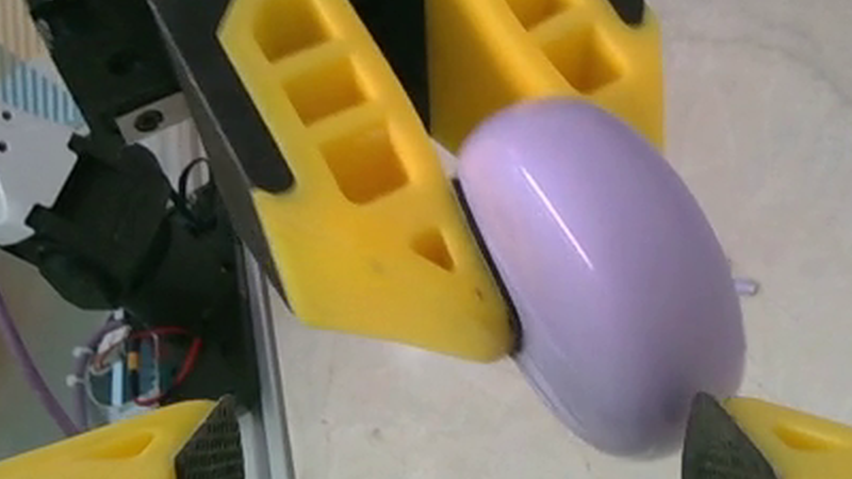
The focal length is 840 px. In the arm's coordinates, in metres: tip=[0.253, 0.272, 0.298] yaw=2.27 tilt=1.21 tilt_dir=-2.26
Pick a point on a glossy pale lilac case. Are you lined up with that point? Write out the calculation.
Glossy pale lilac case: pixel (608, 254)
Where the gripper would land if lowered vertically: below the picture
Gap right in the picture ≈ 0.021 m
Gap up in the picture ≈ 0.016 m
Picture right, in the arm's axes = (cos(yaw), sin(yaw)) = (cos(2.27), sin(2.27)) = (-0.644, 0.765)
Picture up, in the arm's axes = (-sin(yaw), cos(yaw)) = (-0.765, -0.644)
Move = gap right × picture right + gap up × picture up = 0.021 × (-0.644, 0.765) + 0.016 × (-0.765, -0.644) = (-0.026, 0.006) m
New position = tip + move = (0.253, 0.272) + (-0.026, 0.006) = (0.227, 0.278) m
Distance to move = √((-0.026)² + 0.006²) = 0.027 m
Lined up (within 0.02 m)? 0.027 ≥ 0.02, so no
